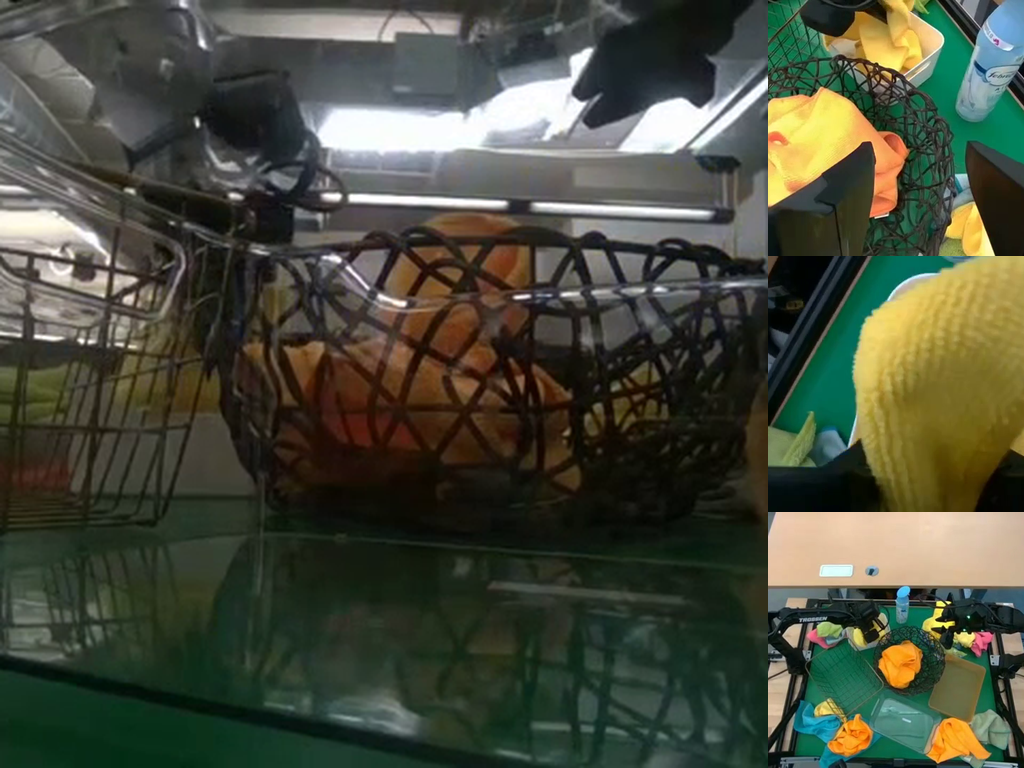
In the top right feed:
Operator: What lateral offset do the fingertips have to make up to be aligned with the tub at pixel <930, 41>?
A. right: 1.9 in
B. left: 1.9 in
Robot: A
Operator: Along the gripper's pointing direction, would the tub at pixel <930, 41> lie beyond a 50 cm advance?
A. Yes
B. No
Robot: B
